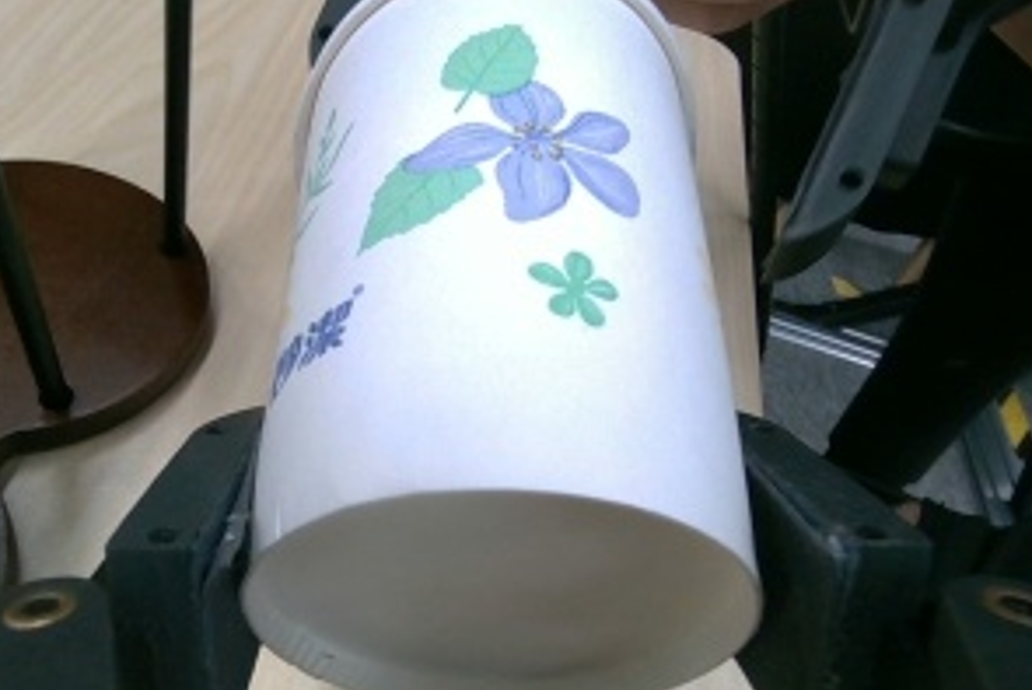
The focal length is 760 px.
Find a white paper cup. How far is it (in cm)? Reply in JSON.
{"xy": [505, 562], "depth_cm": 6.4}
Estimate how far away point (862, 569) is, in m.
0.060
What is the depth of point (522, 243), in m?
0.068
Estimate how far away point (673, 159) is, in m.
0.084
